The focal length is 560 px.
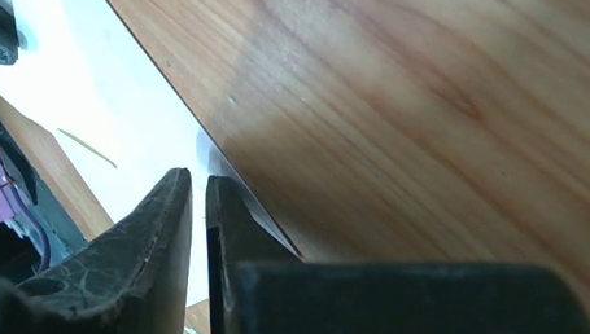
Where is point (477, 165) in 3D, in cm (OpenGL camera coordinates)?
(2.5, 0.1, -8.1)

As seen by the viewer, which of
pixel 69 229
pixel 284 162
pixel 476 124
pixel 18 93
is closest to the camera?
pixel 476 124

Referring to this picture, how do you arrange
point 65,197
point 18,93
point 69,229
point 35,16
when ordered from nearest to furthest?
point 35,16 < point 18,93 < point 65,197 < point 69,229

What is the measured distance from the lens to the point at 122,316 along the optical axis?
6.4 centimetres

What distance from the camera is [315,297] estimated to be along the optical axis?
0.034 meters

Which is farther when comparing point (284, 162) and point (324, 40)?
point (284, 162)

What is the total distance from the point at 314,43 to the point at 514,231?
40mm

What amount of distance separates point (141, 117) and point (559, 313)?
15.0cm

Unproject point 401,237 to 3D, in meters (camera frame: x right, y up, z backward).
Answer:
(0.018, -0.012, -0.104)

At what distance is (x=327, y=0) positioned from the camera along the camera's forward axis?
0.082m

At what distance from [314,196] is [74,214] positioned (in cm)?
32.6

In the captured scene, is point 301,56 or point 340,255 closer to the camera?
point 301,56

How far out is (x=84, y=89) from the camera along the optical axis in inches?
7.62

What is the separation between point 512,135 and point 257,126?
0.059 meters

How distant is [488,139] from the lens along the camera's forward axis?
0.077 meters

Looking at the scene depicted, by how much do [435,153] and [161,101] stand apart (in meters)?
0.089

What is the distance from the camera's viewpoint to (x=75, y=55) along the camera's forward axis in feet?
0.590

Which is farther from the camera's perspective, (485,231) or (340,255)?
(340,255)

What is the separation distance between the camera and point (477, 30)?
0.068 meters

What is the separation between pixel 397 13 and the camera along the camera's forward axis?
0.074m

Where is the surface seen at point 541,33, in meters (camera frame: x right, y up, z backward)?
(0.026, 0.015, -0.062)

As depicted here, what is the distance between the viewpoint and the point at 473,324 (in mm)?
34

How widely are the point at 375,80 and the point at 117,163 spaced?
0.511 ft
